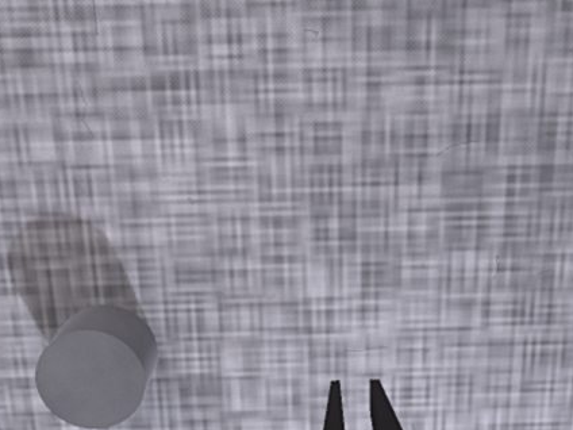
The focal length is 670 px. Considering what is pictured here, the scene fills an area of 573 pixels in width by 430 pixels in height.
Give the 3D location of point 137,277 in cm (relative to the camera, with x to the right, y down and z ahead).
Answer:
(-7.1, 3.0, 31.9)

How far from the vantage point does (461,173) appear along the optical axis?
0.302m

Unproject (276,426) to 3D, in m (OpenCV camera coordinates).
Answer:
(-0.005, 0.107, 0.339)

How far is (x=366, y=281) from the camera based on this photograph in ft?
1.041

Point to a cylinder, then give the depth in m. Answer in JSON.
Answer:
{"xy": [97, 367], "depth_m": 0.301}

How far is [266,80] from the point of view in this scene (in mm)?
293

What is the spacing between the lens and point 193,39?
289 mm

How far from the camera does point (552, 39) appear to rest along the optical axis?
0.937ft

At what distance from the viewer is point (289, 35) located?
0.287m

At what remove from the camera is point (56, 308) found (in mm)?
324

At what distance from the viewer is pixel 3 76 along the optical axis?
0.966 feet
